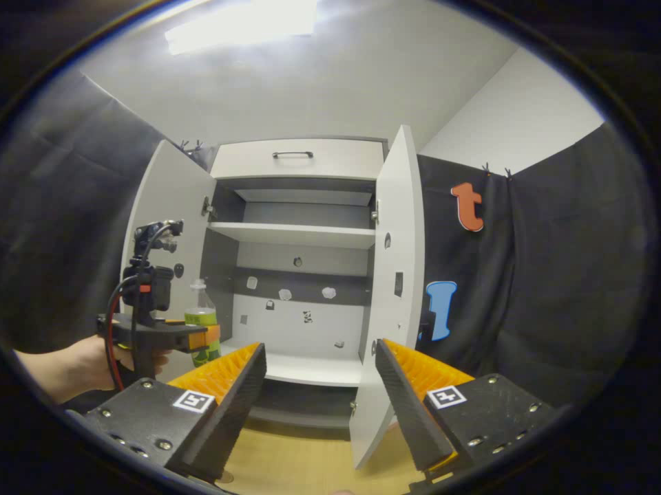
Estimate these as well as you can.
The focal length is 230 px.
The spot at 221,289 sits 26.7 in from the camera.
By my estimate, the spot at 335,130 is 89.6 in from the camera.
From where the picture was taken, the spot at 290,251 is about 32.5 in away.
Weighing the spot at 358,386 against the spot at 438,167 for camera distance, the nearer is the spot at 358,386.
The distance from the spot at 242,300 to the spot at 438,167 is 46.5 in.
Along the camera's viewing axis, the spot at 242,300 is 31.2 in out.
The spot at 315,131 is at a depth of 90.1 in.
